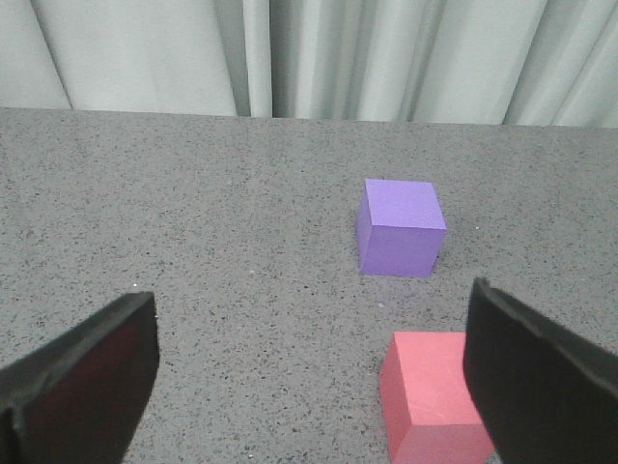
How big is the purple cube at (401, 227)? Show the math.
Physical size ≈ 8.2 cm
Endpoints: (398, 274), (404, 181)
Size in pixels = sqrt((404 - 398)^2 + (274 - 181)^2) = 93 px
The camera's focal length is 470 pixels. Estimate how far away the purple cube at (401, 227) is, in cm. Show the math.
Depth = focal length * physical size / size in pixels = 470 * 8.2 / 93 = 41.4 cm
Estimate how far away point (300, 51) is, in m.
0.574
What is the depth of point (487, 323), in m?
0.096
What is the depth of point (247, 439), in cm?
30.4
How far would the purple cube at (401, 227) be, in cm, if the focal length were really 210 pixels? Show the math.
Depth = focal length * physical size / size in pixels = 210 * 8.2 / 93 = 18.5 cm
